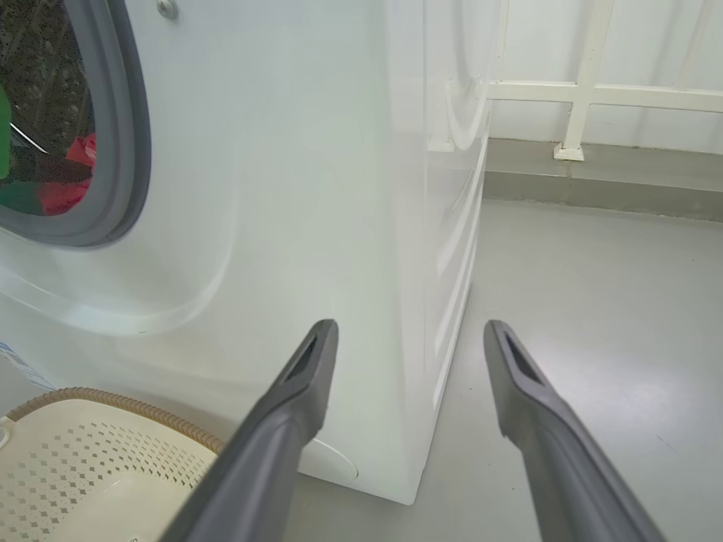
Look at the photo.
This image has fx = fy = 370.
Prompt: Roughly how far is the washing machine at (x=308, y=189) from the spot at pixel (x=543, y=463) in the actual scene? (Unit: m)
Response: The distance separating the washing machine at (x=308, y=189) and the spot at pixel (x=543, y=463) is roughly 0.146 m.

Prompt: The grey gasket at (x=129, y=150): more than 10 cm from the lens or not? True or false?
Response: True.

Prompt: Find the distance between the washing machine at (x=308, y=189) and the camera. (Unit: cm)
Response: The depth of the washing machine at (x=308, y=189) is 17.5 cm.

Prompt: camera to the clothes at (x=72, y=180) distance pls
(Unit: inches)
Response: The clothes at (x=72, y=180) sits 13.6 in from the camera.

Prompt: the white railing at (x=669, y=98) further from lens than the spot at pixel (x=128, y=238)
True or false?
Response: True.

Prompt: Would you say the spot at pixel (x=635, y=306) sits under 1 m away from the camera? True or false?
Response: True.

